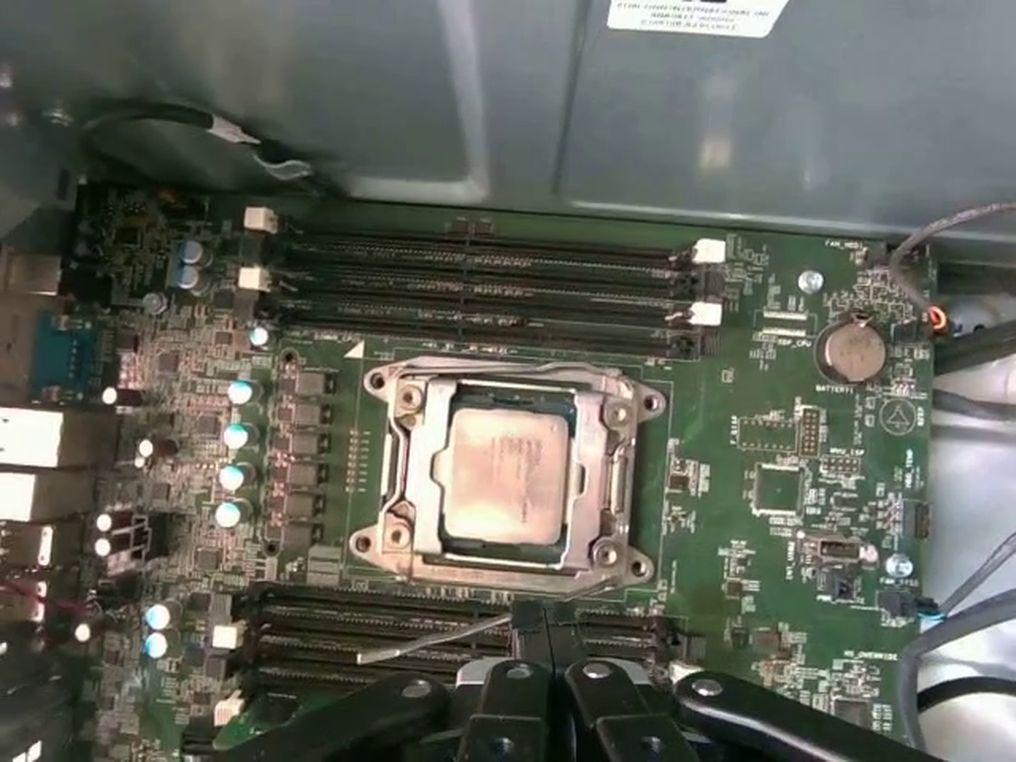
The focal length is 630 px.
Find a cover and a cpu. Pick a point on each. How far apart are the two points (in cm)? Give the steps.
Cover: at (589, 461), depth ≈ 20.8 cm
Cpu: at (504, 470), depth ≈ 20.7 cm
Gap across the image ≈ 2.8 cm
Depth gap = 20.8 − 20.7 = 0.1 cm
Distance = √(gap across the image² + depth gap²) = √(2.8² + 0.1²) = 2.8 cm
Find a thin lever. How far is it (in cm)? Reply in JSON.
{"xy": [438, 638], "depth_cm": 20.9}
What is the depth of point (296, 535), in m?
0.209
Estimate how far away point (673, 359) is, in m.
0.216
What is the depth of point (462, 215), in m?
0.220
